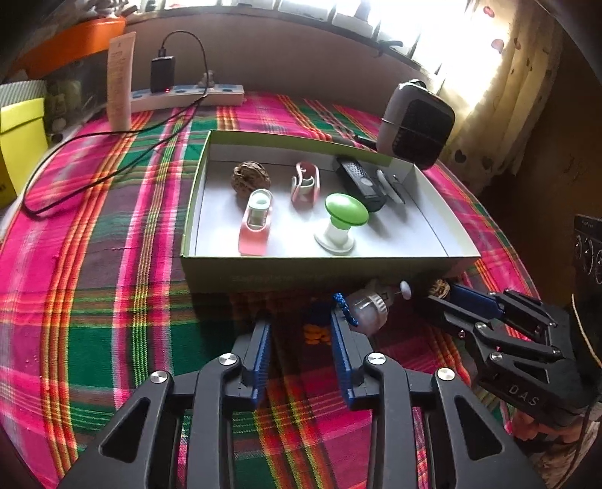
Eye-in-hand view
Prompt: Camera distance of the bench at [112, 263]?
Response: Approximately 119 millimeters

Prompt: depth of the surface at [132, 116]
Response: Approximately 251 millimeters

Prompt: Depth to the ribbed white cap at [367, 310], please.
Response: Approximately 122 millimeters

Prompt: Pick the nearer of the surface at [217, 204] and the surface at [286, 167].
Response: The surface at [217, 204]

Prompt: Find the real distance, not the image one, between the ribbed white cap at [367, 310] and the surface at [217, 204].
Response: Approximately 133 millimeters

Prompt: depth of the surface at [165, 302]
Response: Approximately 117 millimeters

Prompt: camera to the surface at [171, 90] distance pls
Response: Approximately 282 millimeters

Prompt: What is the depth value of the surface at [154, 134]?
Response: Approximately 223 millimeters

